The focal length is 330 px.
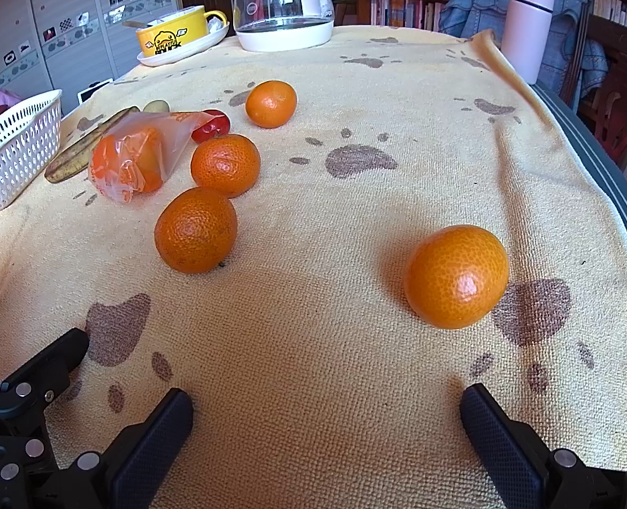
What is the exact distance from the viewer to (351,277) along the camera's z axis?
5.55 inches

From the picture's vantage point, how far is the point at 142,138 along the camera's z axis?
0.173m

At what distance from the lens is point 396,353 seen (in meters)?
0.114

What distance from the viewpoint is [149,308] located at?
0.134 m

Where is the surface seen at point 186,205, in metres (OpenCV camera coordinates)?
(-0.053, -0.022, 0.131)

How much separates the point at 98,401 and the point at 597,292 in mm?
232

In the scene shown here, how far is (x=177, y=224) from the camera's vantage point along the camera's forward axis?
0.422ft

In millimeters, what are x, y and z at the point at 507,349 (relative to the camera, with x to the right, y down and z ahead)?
(77, 36, 111)

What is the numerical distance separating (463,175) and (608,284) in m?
0.111

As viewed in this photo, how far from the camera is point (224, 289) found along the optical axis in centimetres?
14.0

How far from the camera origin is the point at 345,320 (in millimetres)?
126

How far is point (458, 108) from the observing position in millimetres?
261

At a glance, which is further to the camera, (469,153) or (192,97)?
(192,97)

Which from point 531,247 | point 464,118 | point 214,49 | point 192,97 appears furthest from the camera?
point 214,49

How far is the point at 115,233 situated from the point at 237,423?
14.1cm

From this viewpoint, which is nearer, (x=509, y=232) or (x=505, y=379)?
(x=505, y=379)

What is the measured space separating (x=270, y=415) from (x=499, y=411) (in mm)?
74

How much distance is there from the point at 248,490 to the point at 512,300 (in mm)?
132

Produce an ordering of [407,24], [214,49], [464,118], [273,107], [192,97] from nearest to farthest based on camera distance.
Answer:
1. [273,107]
2. [464,118]
3. [192,97]
4. [214,49]
5. [407,24]

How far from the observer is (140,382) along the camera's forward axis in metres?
0.111

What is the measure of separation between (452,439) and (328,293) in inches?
2.96

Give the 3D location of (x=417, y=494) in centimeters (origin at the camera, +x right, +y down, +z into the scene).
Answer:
(3.2, 7.3, 7.7)

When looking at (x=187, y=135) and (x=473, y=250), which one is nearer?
(x=473, y=250)
